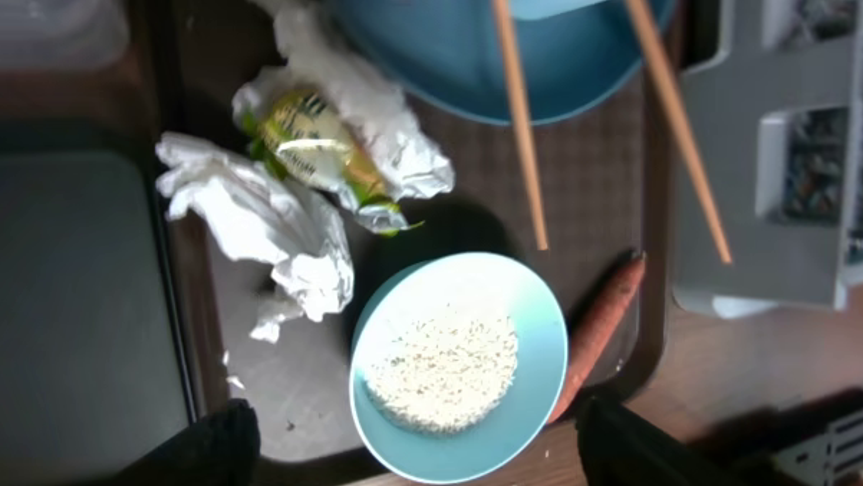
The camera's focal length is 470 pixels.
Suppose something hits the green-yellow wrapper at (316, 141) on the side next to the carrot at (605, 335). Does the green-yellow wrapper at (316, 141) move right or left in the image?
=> left
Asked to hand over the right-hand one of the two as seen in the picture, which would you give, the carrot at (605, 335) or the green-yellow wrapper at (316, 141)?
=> the carrot
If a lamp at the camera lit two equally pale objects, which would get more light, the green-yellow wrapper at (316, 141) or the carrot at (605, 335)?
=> the green-yellow wrapper
